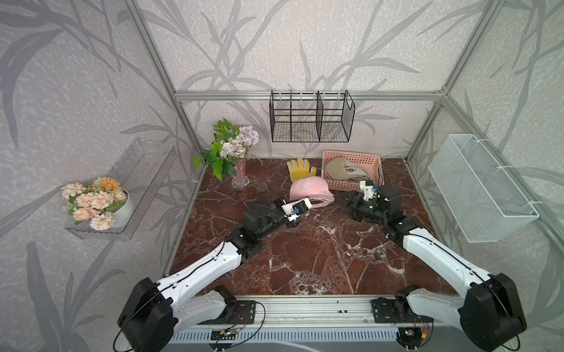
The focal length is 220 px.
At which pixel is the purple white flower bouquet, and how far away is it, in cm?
(231, 144), 85.2 cm
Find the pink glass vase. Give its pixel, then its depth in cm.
(240, 181), 108.6 cm
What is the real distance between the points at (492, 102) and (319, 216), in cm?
76.9
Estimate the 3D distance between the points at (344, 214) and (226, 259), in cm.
61.8
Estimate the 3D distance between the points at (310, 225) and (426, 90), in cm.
79.6
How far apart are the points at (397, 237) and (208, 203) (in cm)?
84.2
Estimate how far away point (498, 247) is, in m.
0.727
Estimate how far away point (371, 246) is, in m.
0.908
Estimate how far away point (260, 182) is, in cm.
112.7
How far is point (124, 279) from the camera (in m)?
0.716
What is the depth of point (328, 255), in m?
0.883
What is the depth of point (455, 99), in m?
0.925
